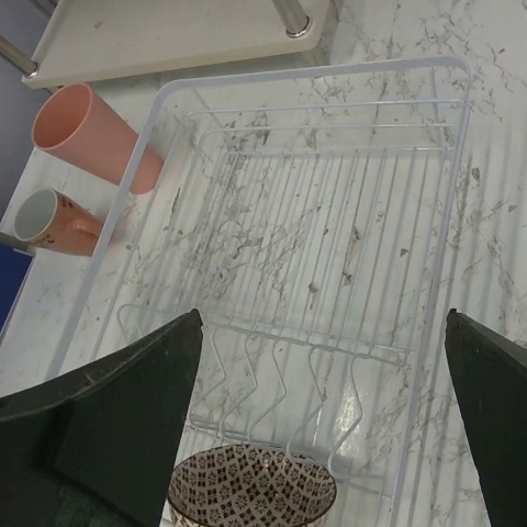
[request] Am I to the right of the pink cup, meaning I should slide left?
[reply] yes
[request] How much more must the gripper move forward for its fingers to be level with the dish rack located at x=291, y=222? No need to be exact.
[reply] That'd be 25 centimetres.
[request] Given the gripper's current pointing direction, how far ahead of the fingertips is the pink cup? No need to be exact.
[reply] 32 centimetres or so.
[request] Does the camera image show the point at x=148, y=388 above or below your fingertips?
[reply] The point at x=148, y=388 appears below the fingertips in the camera image.
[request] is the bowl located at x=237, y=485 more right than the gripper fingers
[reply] no
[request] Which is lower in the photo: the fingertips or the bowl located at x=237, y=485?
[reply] The bowl located at x=237, y=485 is lower in the photo.
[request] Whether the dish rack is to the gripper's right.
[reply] no
